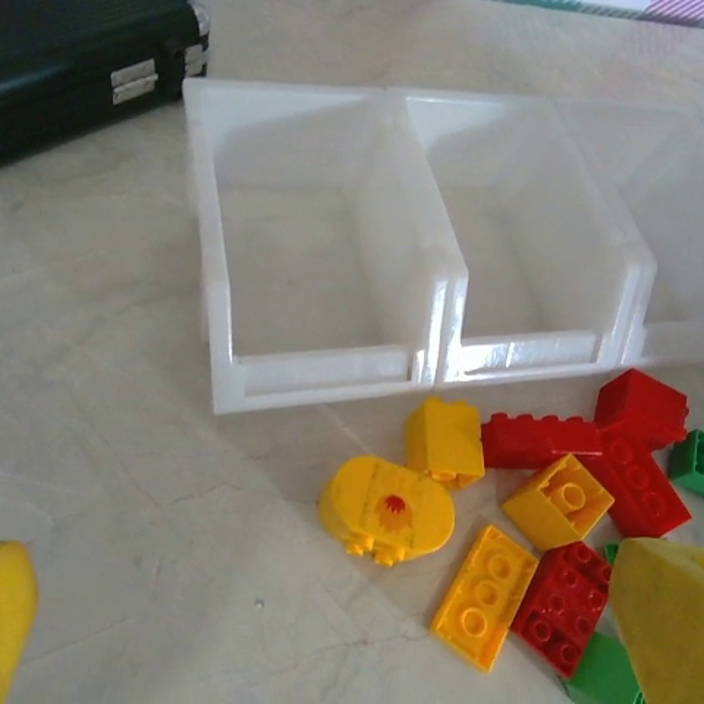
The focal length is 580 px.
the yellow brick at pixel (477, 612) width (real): 3.4 centimeters
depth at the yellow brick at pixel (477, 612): 28.0 centimeters
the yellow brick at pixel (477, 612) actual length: 6.2 centimeters
